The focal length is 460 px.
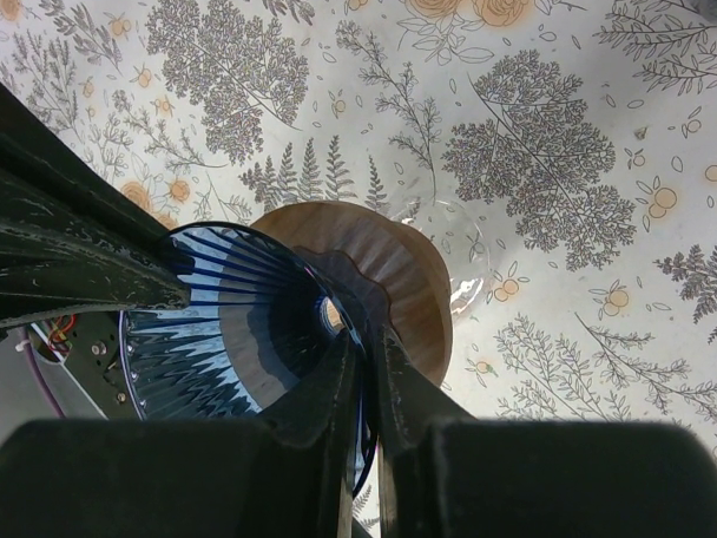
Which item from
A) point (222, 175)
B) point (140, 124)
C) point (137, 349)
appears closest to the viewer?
point (137, 349)

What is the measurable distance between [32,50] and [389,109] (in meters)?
0.36

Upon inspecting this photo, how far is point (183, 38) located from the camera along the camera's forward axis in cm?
35.6

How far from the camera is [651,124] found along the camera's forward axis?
9.43 inches

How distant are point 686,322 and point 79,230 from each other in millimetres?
288

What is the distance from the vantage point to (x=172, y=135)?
0.38 m

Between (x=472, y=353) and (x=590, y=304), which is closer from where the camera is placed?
(x=590, y=304)

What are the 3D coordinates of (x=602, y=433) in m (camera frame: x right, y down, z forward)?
(0.017, 0.012, 0.032)

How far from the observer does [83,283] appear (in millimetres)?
132

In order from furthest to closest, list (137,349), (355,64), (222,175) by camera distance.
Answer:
(222,175)
(355,64)
(137,349)

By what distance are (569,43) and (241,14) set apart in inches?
8.72

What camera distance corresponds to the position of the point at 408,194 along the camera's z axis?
0.30m

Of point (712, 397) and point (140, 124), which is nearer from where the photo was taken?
point (712, 397)

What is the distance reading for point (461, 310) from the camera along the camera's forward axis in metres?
0.30

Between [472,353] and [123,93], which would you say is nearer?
[472,353]

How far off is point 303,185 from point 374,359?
23.9cm

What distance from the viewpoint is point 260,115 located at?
34.0 cm

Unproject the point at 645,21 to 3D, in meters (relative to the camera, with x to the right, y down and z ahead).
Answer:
(0.147, -0.126, 0.233)

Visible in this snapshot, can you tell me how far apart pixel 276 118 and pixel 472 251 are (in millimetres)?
168

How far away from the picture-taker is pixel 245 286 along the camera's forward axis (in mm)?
169

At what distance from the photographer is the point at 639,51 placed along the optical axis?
0.774 ft

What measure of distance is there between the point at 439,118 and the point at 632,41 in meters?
0.11

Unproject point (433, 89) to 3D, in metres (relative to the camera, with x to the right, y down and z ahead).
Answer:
(0.046, -0.110, 0.284)
